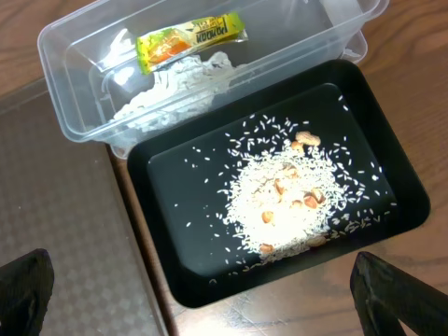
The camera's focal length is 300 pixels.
Q: For this image, determine the depth of the black tray. Give it in centimetres. Return JSON.
A: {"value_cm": 35}
Q: The black tray: how wide in centimetres? Return JSON.
A: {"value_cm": 28}
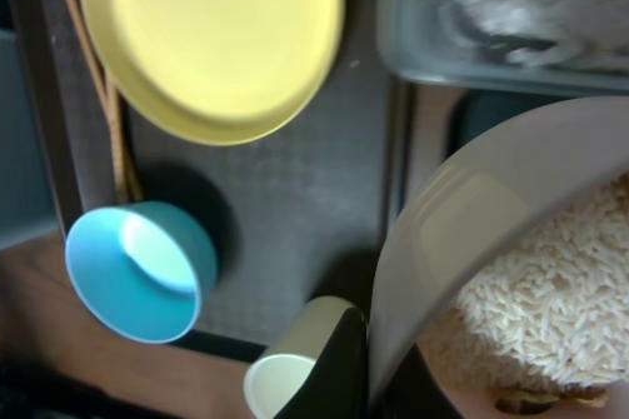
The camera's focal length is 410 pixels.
Q: For this image, determine the depth of the yellow plate. Give it in centimetres. Return JSON.
A: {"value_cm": 28}
Q: The blue bowl: how wide in centimetres? Return JSON.
A: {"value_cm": 12}
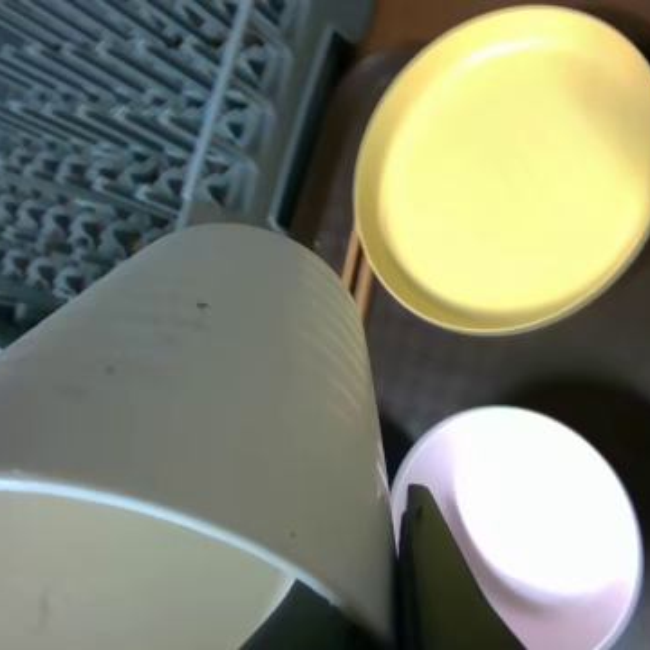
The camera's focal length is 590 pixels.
Q: For this image, determine the depth of the yellow plate. Give it in centimetres. Return JSON.
A: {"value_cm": 35}
Q: The yellow plate: how wide in centimetres? Return JSON.
A: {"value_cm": 19}
